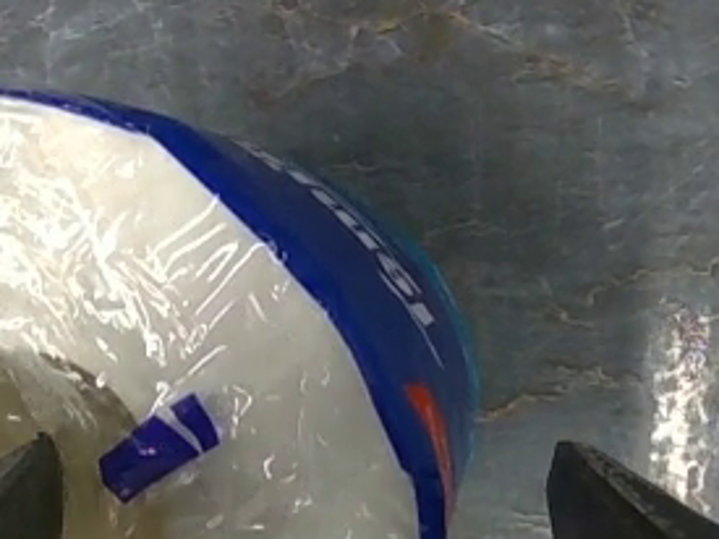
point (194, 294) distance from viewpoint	13 cm
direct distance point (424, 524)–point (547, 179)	12 cm
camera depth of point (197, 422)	13 cm
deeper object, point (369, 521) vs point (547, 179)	point (547, 179)
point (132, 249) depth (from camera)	13 cm
